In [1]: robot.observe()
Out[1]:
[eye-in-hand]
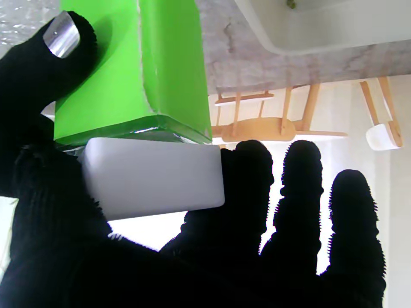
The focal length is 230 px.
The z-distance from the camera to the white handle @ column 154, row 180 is 8.2 cm.
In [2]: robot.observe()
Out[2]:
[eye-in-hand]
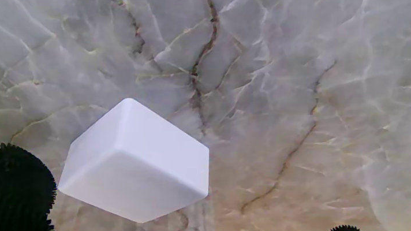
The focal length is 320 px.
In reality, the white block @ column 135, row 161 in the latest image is 7.6 cm wide.
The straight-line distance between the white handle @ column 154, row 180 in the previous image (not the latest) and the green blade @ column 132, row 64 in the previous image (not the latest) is 5.0 cm.
